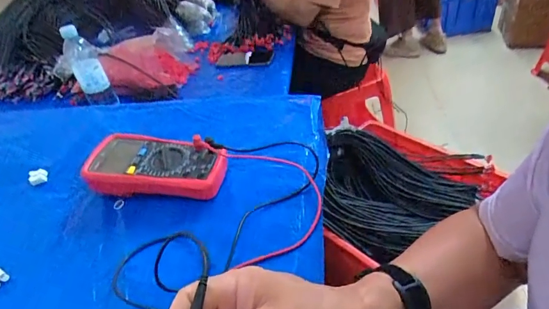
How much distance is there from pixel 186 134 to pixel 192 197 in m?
0.162

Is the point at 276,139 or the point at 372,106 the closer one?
the point at 276,139

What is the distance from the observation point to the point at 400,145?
124.0cm

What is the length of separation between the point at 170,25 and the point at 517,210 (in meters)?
1.189

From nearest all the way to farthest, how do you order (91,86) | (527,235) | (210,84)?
(527,235) → (91,86) → (210,84)

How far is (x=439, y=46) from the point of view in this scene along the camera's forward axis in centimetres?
251.8

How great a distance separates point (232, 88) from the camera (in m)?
1.002

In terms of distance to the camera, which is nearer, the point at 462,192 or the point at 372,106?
the point at 462,192

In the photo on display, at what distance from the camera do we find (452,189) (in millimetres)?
1067

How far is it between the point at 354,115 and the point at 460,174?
1.727 feet

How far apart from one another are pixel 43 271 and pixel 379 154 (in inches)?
34.66

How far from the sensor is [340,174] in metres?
1.070

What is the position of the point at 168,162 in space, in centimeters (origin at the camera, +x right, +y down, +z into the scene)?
(-14.0, 1.0, 50.2)

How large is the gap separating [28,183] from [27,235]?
0.327 ft

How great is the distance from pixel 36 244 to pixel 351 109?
1.155 m

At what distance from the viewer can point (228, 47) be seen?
3.633 ft

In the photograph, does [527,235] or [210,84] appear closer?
[527,235]

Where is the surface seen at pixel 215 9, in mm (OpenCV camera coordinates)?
(-200, -501, 1274)

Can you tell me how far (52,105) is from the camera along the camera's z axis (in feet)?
3.602

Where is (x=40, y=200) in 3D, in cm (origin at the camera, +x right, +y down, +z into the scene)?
(-33.3, 6.5, 55.2)

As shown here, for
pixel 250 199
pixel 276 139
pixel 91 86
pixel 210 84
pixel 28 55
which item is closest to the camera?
pixel 250 199

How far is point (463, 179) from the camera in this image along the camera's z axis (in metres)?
1.068

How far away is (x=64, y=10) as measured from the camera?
1302 mm
